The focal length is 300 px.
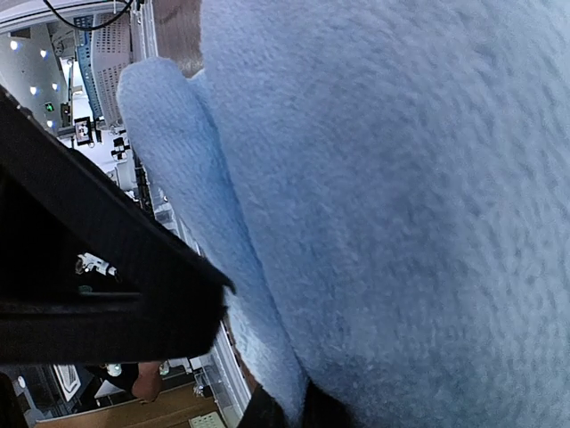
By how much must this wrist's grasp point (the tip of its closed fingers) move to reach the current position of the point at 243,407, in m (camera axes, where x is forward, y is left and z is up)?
(0.185, 0.051, -0.157)

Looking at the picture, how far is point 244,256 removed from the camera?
67 millimetres

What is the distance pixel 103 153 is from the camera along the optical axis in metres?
3.039

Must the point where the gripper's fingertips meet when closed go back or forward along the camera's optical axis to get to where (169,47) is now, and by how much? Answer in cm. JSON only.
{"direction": "forward", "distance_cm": 10.6}

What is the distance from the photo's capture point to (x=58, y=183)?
43mm

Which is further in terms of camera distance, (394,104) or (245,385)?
(245,385)

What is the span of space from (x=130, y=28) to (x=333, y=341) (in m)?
0.896

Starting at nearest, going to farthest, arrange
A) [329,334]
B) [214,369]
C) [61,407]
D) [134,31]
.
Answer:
1. [329,334]
2. [214,369]
3. [134,31]
4. [61,407]

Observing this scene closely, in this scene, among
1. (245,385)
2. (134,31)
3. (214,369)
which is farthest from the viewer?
(134,31)

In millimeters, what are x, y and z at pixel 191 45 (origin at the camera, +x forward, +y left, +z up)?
(144, 54, 92)

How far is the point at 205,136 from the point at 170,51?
18.1cm

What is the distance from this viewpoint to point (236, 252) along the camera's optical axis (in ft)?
0.217

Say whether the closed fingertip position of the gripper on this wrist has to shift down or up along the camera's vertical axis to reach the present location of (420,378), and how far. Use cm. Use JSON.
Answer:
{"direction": "up", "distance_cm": 1.9}

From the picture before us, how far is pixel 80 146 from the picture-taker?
2816 mm

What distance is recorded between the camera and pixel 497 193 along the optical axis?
0.137 feet

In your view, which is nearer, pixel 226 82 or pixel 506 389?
pixel 506 389

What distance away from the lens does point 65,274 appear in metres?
0.085

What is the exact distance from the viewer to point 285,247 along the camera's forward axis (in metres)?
0.065

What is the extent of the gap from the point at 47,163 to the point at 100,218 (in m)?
0.015

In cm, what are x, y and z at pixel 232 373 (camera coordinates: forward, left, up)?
(26.0, 5.5, -15.5)

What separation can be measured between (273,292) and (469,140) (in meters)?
0.052

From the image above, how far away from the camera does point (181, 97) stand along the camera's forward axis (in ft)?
0.209

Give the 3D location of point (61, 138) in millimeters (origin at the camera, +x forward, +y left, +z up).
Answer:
(2710, 2608, 842)

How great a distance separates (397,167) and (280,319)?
0.044 m

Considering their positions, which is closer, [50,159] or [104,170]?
[50,159]

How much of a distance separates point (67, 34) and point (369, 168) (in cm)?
147.6

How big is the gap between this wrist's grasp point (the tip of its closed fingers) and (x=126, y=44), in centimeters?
83.9
